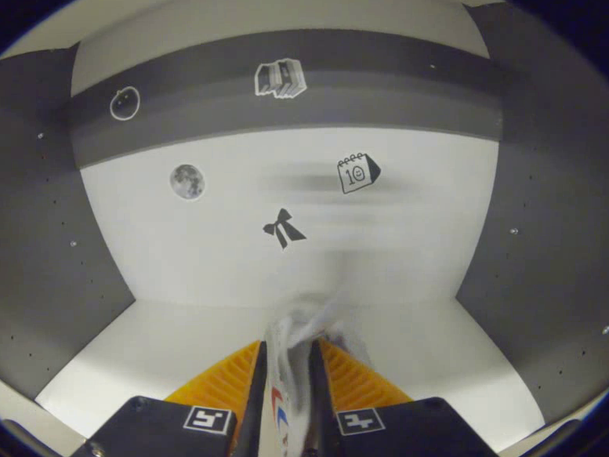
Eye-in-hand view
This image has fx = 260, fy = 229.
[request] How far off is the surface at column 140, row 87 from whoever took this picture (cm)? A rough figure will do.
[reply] 19 cm
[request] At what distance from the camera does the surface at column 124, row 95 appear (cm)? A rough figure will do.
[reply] 19 cm
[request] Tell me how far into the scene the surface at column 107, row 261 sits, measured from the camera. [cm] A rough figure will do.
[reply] 27 cm
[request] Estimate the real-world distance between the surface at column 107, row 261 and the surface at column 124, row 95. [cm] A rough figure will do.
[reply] 26 cm
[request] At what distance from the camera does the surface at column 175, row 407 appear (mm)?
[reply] 57 mm
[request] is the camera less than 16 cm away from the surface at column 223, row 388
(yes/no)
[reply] yes
